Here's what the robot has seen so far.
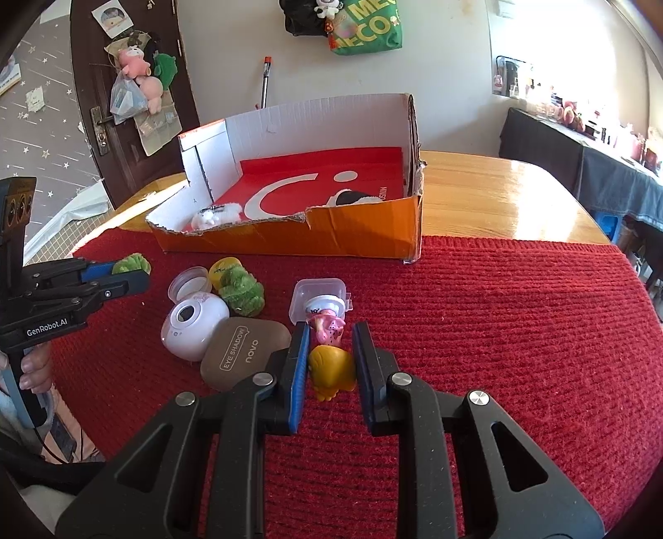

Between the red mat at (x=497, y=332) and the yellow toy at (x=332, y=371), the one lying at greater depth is the red mat.
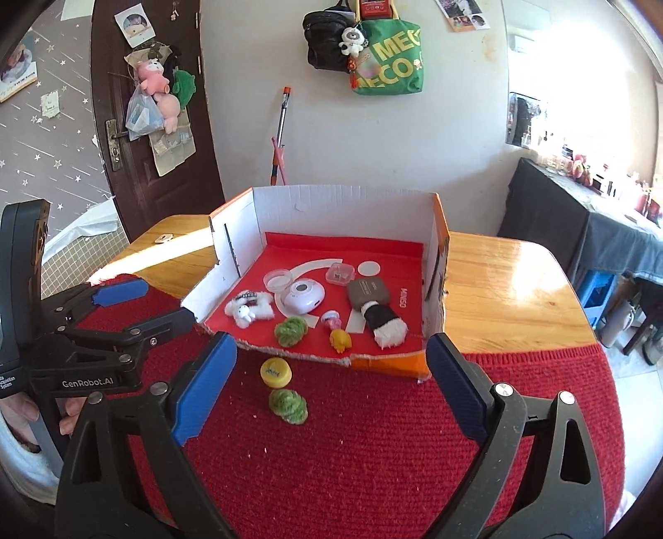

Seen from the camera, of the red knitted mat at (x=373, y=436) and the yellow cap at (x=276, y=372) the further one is the yellow cap.
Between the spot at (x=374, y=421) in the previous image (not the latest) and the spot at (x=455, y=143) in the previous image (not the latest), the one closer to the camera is the spot at (x=374, y=421) in the previous image (not the latest).
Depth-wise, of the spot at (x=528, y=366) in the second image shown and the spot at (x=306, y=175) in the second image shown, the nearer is the spot at (x=528, y=366) in the second image shown.
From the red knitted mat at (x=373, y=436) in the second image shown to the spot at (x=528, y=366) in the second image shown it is 183 mm.
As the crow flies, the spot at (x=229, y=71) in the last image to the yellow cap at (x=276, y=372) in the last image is 1605 mm.
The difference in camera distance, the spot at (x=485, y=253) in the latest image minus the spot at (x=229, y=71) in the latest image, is -706 mm.
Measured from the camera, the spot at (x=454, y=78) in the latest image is 814 mm away.
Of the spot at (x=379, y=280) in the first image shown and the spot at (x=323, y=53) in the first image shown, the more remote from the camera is the spot at (x=323, y=53) in the first image shown.
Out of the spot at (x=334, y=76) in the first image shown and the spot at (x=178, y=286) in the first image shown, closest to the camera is the spot at (x=178, y=286) in the first image shown.
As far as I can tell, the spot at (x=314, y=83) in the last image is 1042 mm from the camera.
